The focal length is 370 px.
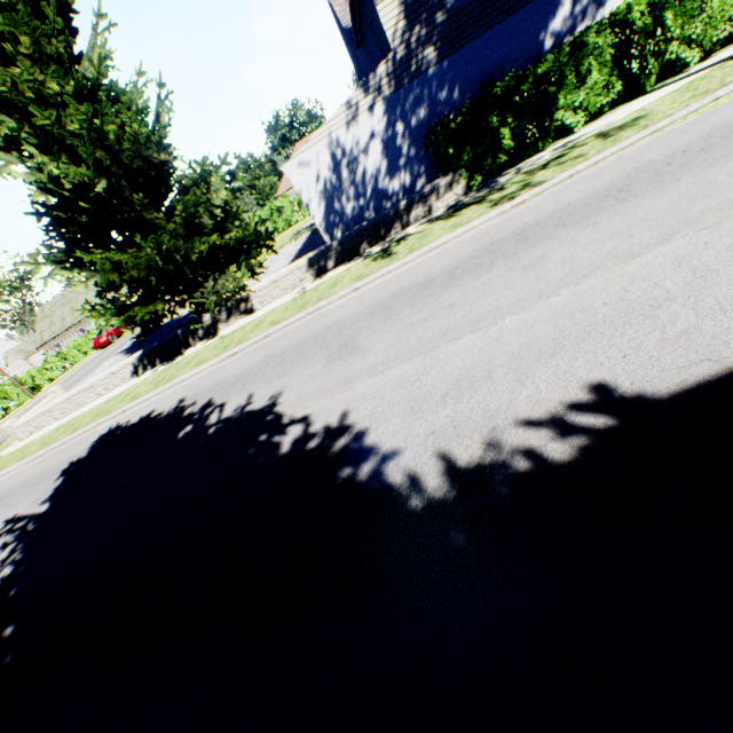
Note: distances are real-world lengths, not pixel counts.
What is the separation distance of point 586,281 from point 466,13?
12.0 m

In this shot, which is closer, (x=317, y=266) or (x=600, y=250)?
(x=600, y=250)

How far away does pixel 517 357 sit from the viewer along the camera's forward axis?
13.1ft

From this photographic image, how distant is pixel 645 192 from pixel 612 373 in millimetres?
4121

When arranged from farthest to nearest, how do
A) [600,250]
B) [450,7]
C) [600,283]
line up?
1. [450,7]
2. [600,250]
3. [600,283]

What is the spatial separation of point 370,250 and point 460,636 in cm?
1051

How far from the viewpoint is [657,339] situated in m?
3.25

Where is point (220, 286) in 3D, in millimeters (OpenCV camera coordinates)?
(-4644, -2532, 11656)

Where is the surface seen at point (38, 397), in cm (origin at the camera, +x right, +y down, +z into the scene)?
(-2542, 244, 2839)

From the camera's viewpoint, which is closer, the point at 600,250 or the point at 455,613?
the point at 455,613

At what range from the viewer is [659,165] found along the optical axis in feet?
20.0

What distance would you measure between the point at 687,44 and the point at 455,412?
41.0 ft

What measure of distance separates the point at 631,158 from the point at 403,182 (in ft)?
27.1

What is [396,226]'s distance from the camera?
11.2 m

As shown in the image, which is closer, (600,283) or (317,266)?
(600,283)

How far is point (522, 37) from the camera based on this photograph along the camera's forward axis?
11.6 meters

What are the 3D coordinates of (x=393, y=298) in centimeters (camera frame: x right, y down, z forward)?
(54, -137, 735)

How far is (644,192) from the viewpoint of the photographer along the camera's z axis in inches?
219

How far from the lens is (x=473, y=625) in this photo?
2246 millimetres

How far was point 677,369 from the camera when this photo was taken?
2924 mm

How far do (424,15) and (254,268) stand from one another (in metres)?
9.49

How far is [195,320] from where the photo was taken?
12797mm

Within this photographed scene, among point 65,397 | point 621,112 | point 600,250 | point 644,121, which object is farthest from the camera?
point 65,397
